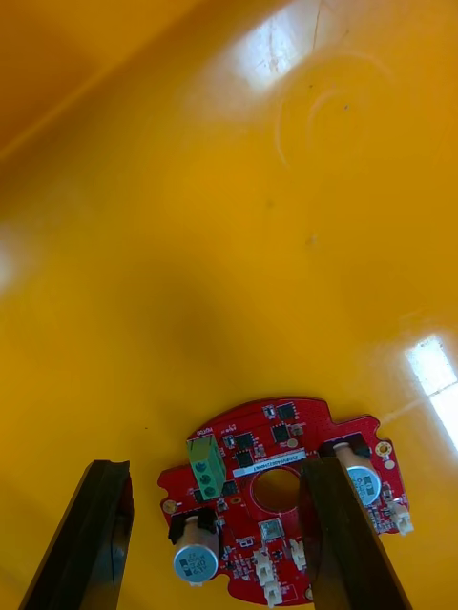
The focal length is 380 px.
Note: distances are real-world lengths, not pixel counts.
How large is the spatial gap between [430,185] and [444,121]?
1.8 centimetres

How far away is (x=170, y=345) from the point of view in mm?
129

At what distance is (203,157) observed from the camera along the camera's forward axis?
0.361 ft

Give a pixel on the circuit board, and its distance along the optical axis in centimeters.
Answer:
(287,434), 13.7 centimeters

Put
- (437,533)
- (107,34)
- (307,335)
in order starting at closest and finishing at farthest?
1. (107,34)
2. (307,335)
3. (437,533)

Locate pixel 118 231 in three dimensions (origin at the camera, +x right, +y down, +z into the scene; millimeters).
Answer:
(-31, -20, 117)

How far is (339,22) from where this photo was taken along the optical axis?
0.100m

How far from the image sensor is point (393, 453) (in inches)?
5.42

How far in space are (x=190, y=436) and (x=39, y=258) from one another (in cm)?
8.3

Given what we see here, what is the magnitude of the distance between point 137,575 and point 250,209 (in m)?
0.168

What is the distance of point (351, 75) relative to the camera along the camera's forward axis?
0.104m

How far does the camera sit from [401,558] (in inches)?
6.58

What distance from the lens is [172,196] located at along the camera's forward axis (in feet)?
0.372

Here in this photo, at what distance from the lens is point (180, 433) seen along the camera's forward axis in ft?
0.464

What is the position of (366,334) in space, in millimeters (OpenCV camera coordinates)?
(51, 13, 129)

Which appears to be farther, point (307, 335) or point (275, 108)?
point (307, 335)

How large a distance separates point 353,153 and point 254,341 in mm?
67

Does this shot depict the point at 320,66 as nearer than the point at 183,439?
Yes
